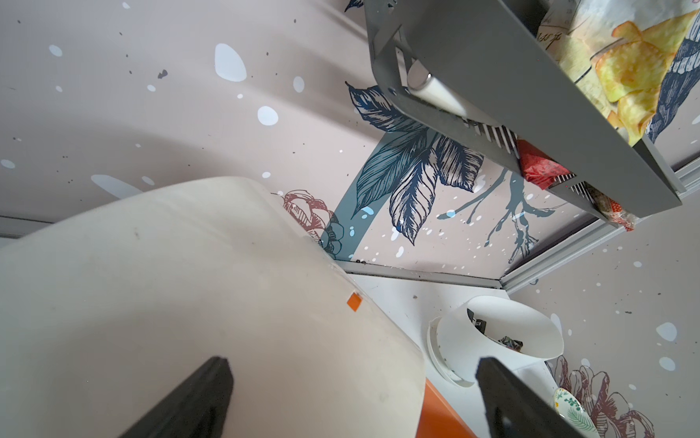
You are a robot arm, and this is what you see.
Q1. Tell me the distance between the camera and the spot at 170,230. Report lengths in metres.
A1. Depth: 0.122 metres.

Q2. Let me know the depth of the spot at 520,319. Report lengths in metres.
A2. Maybe 0.461 metres.

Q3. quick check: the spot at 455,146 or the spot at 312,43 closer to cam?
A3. The spot at 312,43 sits closer.

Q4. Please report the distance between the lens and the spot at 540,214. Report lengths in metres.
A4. Its depth is about 0.648 metres.

